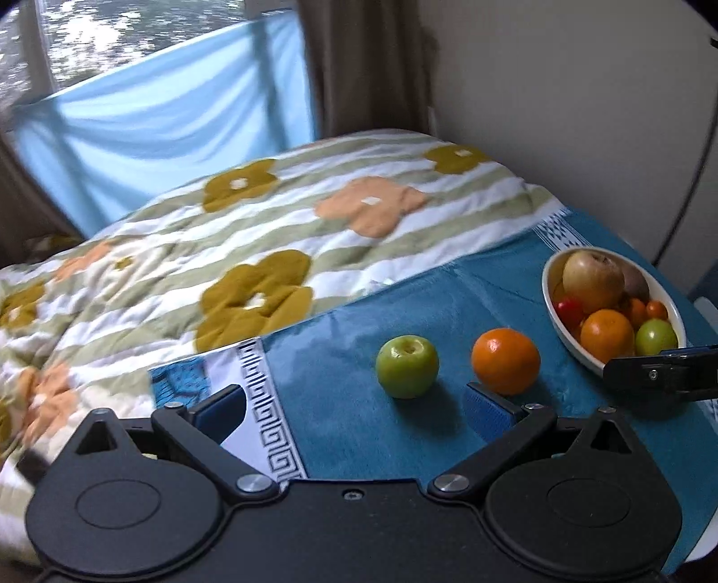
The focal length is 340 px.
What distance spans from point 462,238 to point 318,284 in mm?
341

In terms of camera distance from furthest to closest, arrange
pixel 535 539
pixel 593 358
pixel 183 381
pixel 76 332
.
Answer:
pixel 76 332, pixel 183 381, pixel 593 358, pixel 535 539

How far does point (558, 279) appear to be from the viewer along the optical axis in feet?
1.069

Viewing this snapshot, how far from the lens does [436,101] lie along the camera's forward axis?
1235 millimetres

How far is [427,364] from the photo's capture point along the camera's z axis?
258mm

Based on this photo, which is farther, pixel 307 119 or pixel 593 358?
pixel 307 119

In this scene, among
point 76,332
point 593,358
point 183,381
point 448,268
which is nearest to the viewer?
point 593,358

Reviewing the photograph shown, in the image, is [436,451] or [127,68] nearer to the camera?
[436,451]

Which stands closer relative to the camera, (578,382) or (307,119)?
(578,382)

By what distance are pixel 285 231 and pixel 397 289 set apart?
496mm

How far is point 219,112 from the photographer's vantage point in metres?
1.150

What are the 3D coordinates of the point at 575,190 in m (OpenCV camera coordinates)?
(0.715, -0.389, 0.856)

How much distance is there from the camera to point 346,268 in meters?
0.694

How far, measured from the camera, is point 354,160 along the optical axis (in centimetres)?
100.9

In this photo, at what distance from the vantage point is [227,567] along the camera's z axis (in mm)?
38

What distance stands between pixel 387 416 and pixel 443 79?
1400mm

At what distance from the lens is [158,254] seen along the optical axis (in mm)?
799

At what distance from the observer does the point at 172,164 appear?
1184mm

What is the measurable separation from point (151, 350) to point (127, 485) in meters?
0.667

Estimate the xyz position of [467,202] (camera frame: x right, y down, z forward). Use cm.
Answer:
(29.9, -28.6, 81.1)

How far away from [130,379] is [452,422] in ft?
1.972

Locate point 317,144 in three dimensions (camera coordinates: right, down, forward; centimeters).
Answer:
(-13.0, -61.5, 112.6)

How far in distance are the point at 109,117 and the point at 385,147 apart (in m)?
1.126
